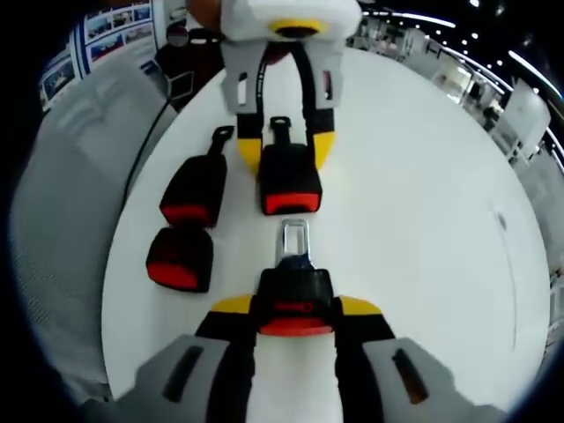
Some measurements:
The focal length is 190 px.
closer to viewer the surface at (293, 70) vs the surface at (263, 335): surface at (263, 335)
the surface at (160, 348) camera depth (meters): 0.098
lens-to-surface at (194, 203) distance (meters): 0.131
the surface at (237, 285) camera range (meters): 0.133
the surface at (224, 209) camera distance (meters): 0.167
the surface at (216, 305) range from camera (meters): 0.086
